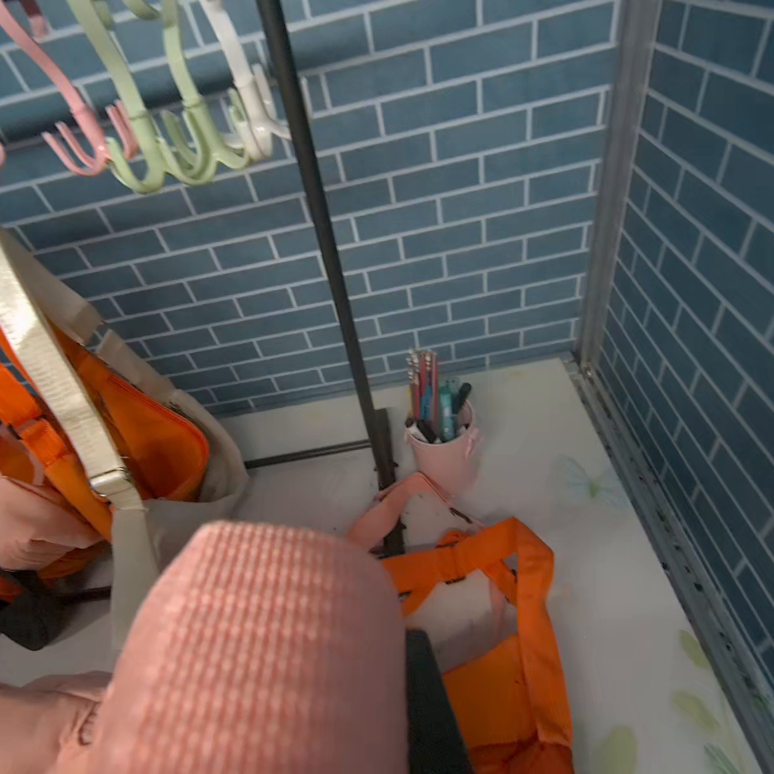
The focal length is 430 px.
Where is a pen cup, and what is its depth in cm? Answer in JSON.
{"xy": [446, 460], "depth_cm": 58.6}
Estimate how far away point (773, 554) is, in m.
0.437
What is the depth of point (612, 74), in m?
0.536
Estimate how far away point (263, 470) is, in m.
0.727
